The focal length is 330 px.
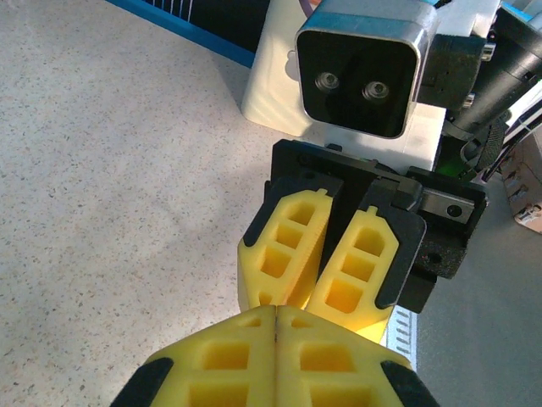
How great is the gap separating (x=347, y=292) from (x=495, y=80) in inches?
5.37

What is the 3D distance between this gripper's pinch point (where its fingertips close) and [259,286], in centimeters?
2.3

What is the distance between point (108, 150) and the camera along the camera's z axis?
1.353 feet

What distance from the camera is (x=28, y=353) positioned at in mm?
274

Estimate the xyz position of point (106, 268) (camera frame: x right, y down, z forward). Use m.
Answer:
(-0.167, 0.066, 0.332)

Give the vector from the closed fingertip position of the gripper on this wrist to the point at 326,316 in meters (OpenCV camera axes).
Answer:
(0.016, 0.002, 0.011)

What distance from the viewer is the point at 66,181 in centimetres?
37.0

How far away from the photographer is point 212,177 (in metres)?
0.440

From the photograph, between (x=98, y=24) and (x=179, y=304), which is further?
(x=98, y=24)

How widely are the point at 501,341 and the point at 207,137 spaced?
0.493 meters

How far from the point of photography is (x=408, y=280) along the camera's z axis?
6.23 inches

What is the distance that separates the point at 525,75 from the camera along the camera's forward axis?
0.525 ft

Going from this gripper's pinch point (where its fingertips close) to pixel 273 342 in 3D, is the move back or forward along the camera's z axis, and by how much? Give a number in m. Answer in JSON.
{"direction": "back", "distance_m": 0.024}

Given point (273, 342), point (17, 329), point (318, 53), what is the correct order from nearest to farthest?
point (273, 342)
point (318, 53)
point (17, 329)

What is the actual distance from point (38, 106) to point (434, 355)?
582 mm

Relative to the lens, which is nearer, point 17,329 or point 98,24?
point 17,329

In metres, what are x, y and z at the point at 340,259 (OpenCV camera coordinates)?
(0.024, 0.020, 0.115)

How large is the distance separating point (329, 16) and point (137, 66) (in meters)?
0.495

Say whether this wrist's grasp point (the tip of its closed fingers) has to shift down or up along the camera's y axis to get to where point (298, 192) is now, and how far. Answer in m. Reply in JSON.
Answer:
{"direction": "up", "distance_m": 0.038}

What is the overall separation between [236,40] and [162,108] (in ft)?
0.878

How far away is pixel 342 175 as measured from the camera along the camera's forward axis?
0.482 feet

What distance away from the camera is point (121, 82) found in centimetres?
48.4

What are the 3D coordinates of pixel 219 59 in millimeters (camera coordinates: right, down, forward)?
(-93, -261, 598)

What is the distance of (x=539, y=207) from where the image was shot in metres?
0.571

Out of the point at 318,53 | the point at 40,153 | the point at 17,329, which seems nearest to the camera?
the point at 318,53

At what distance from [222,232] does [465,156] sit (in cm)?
26.6
